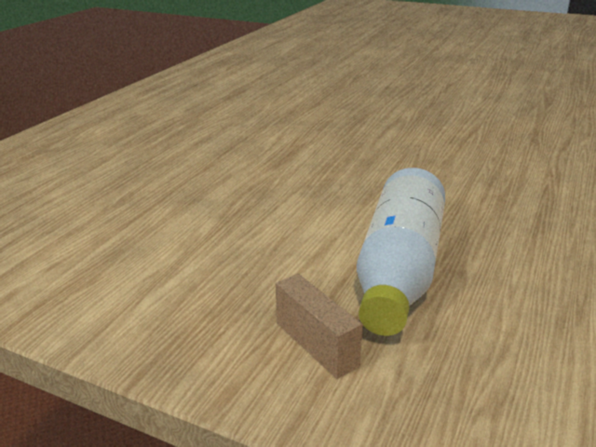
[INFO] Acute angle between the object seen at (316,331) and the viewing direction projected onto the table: 35 deg
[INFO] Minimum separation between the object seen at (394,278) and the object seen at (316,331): 12 mm
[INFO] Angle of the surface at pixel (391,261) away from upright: 68 deg
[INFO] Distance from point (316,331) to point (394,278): 61 mm
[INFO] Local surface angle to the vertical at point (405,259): 59 deg
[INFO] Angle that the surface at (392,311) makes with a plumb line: 0 deg
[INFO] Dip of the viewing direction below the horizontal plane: 30 deg
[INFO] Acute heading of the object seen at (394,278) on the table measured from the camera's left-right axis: 74 deg
